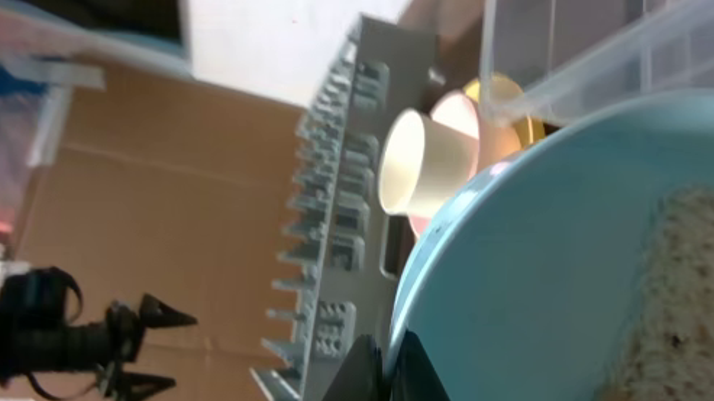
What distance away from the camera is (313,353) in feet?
1.552

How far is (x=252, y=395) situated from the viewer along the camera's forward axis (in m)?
1.050

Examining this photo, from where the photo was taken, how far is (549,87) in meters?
0.170

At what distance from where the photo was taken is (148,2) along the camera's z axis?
1.022m

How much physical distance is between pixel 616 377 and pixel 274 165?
1.078 m

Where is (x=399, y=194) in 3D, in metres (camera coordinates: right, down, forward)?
(0.031, -0.004, 0.347)

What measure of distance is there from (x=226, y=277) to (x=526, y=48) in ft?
3.193

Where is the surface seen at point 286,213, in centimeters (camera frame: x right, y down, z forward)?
(-17.0, 3.1, 114.6)

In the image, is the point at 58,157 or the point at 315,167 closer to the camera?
the point at 315,167

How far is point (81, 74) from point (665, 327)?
1.208m

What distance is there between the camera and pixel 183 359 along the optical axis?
3.364 ft

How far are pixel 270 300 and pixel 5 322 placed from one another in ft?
1.911

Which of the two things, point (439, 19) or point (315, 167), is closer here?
point (439, 19)

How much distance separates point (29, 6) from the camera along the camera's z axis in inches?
40.64

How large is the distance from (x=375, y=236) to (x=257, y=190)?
0.680m

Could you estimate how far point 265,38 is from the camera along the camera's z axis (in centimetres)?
92.9

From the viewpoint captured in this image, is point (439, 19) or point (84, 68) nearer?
point (439, 19)

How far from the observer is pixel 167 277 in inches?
41.23

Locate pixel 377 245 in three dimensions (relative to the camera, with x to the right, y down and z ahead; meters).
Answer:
(0.023, 0.049, 0.511)

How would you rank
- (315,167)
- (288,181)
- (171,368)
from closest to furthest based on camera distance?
(315,167) < (171,368) < (288,181)

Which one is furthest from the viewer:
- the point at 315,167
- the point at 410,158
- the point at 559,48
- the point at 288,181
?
the point at 288,181

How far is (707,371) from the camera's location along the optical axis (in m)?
0.114

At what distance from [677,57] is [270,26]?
2.738 ft
